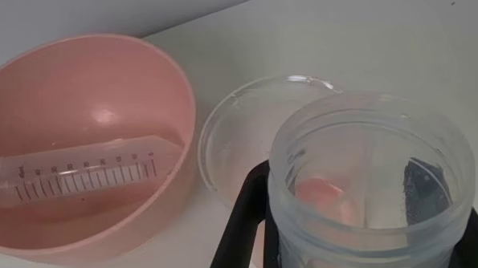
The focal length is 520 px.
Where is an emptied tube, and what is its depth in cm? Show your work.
Location: (79, 170)
Edges: (78, 147), (85, 199)
Size in the image = sqrt((85 - 78)^2 + (199 - 147)^2) = 52 px
Physical size ≈ 3.4 cm
Distance from the camera = focal length * physical size / size in the image = 520 * 3.4 / 52 = 34.0 cm
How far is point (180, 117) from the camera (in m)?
0.34
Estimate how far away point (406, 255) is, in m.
0.09
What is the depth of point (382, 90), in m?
0.38
